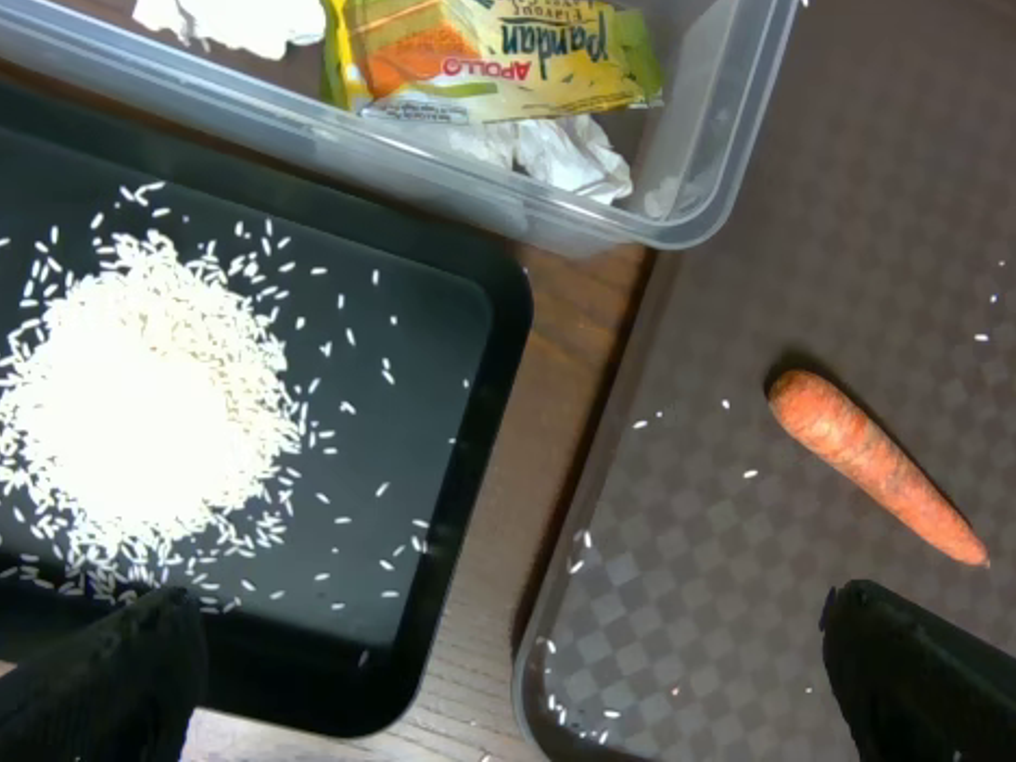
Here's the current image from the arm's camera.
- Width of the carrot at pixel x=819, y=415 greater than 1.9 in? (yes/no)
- No
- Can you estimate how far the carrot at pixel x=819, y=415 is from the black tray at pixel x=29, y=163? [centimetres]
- About 33.5 cm.
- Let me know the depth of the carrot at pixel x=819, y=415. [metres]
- Roughly 0.301 m from the viewpoint.
